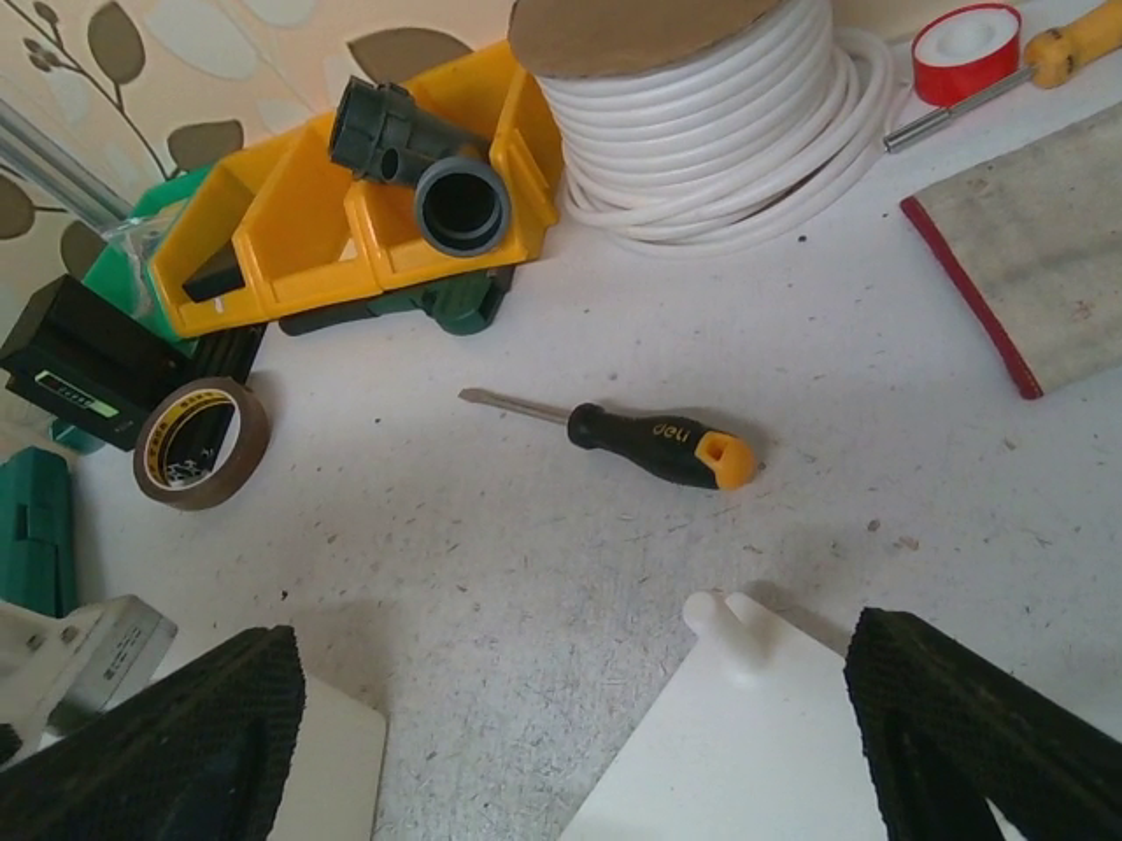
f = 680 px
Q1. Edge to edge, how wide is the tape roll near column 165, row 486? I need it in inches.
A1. 3.9 inches

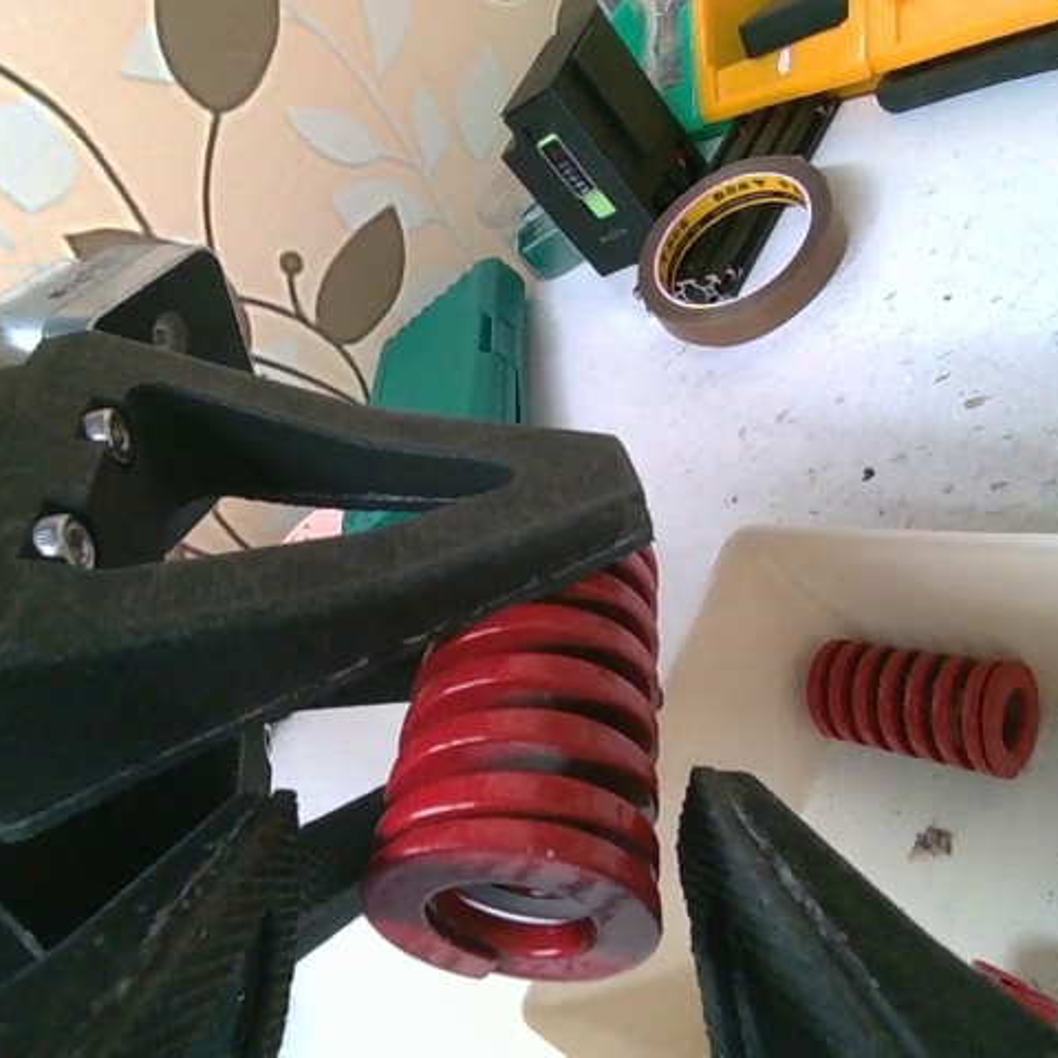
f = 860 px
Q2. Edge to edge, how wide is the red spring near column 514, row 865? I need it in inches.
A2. 1.1 inches

